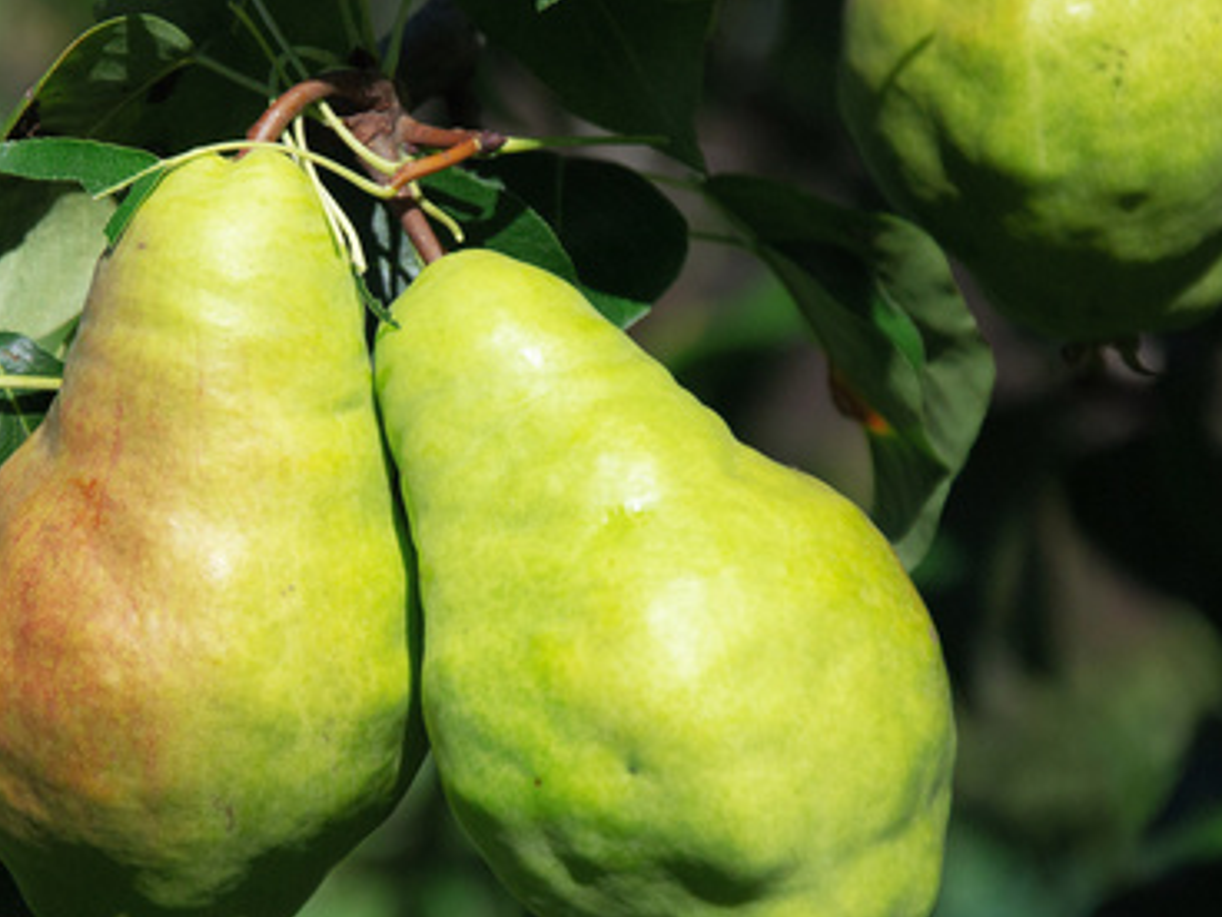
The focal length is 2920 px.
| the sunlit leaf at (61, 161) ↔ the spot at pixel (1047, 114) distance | 14.1 centimetres |
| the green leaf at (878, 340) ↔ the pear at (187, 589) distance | 13.4 centimetres |
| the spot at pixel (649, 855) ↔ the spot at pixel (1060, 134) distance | 13.1 centimetres |
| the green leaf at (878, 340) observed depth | 45.8 centimetres |
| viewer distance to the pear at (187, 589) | 37.3 centimetres |
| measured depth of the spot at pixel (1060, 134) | 42.4 centimetres |
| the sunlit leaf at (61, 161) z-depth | 40.2 centimetres |
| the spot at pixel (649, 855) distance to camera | 36.2 centimetres |
